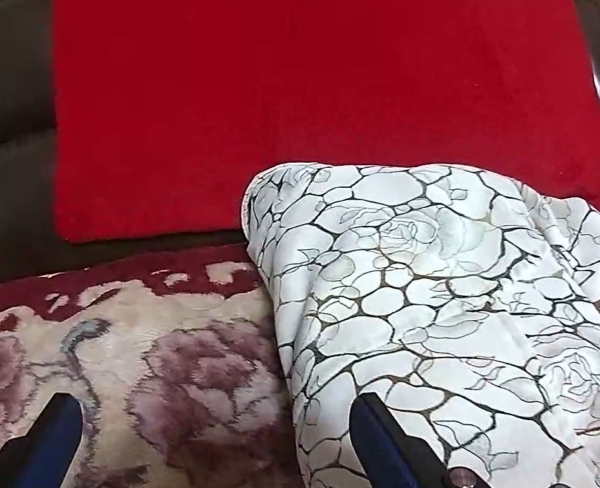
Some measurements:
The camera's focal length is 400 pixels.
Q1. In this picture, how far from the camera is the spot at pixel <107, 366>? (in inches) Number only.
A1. 8.8

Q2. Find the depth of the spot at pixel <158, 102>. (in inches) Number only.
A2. 15.0

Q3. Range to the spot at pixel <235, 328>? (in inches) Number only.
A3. 10.6

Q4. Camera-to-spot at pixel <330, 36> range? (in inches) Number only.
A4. 16.9

